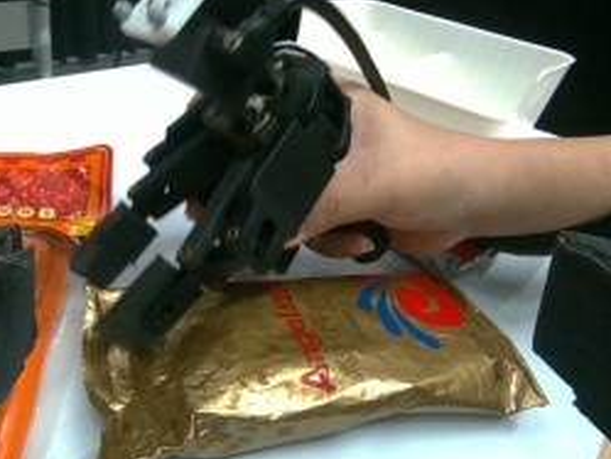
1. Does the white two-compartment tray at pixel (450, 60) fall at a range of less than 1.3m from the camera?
Yes
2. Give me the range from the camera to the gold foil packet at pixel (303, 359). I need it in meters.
About 0.208m
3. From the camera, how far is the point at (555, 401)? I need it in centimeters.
About 26.2cm
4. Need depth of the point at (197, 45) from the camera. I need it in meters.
About 0.185m
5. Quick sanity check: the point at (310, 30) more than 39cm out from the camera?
Yes
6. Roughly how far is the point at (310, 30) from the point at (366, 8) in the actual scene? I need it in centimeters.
About 8.7cm
